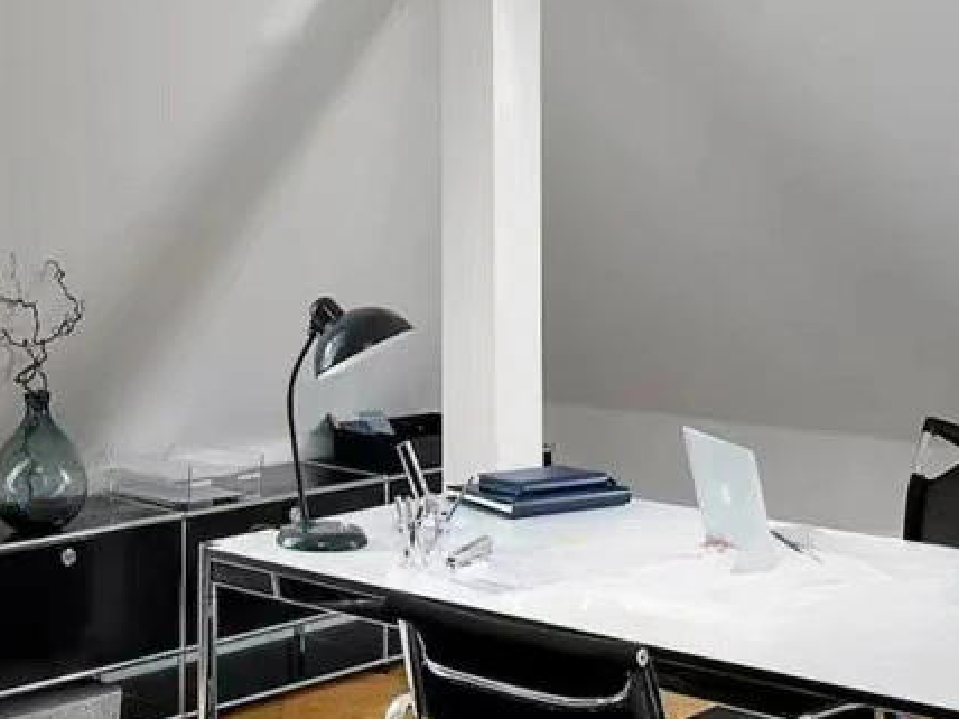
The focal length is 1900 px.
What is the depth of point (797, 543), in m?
3.930
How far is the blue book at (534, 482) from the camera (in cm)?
425.8
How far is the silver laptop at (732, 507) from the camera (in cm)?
369.5
